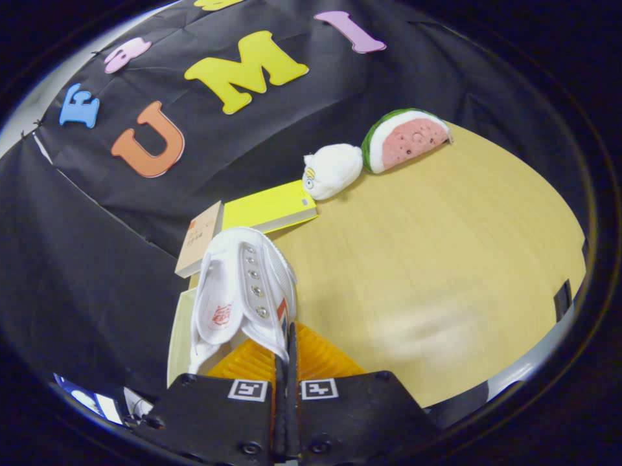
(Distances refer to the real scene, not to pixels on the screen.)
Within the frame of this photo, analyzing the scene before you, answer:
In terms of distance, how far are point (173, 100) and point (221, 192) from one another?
50.8cm

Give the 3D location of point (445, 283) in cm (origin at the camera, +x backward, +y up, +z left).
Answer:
(-30.1, -9.7, -24.0)

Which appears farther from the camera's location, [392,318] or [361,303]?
[361,303]

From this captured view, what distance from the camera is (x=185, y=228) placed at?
0.894 meters

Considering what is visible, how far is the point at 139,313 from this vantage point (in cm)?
66.6

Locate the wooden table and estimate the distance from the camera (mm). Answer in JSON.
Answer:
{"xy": [436, 259], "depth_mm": 339}

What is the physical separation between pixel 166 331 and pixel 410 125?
1.380m

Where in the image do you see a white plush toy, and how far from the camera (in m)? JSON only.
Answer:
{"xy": [332, 169], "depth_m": 0.530}

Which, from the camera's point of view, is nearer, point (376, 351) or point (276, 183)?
point (376, 351)

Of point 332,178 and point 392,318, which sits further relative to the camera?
point 332,178

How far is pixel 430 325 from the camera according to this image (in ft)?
0.882

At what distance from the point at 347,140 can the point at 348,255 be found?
0.562m

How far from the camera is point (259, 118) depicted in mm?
623

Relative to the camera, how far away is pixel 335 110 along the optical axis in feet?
2.101

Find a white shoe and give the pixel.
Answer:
(245, 292)

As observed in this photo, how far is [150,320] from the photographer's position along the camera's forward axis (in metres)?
0.703

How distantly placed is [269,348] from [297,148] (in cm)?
77.8

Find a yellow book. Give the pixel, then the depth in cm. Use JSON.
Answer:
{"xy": [271, 208], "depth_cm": 57.7}

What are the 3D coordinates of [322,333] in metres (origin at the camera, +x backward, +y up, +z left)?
(-0.355, -0.219, -0.027)

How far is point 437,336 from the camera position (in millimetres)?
248

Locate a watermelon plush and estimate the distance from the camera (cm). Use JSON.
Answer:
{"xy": [406, 137], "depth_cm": 45.6}

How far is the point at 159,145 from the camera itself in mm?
586
